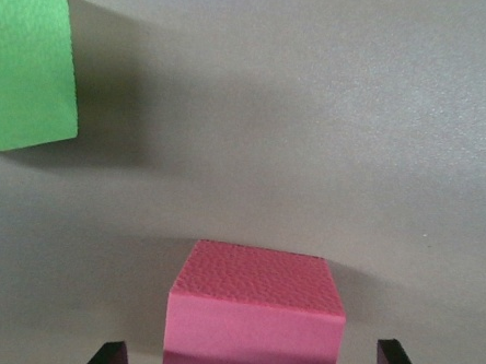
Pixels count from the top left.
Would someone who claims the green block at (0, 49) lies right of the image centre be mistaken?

yes

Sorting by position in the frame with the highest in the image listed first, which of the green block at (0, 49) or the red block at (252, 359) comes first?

the green block

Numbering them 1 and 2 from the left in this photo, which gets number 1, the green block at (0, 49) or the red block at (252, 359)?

the green block

